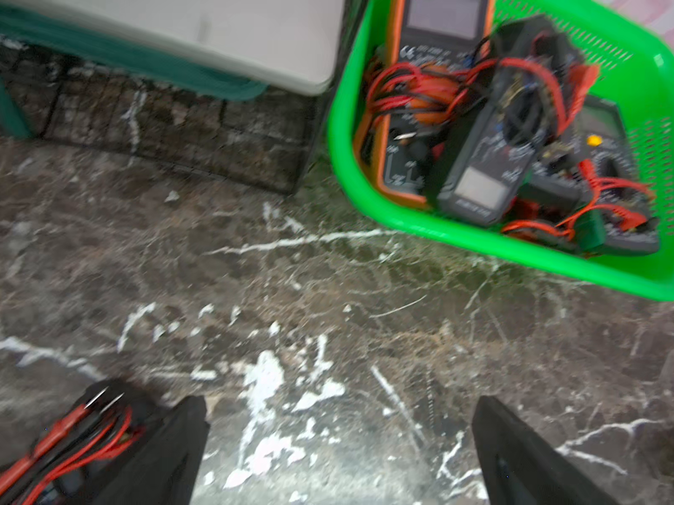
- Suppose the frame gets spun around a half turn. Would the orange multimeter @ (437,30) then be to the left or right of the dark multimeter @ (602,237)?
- right
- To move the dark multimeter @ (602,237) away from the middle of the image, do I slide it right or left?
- right
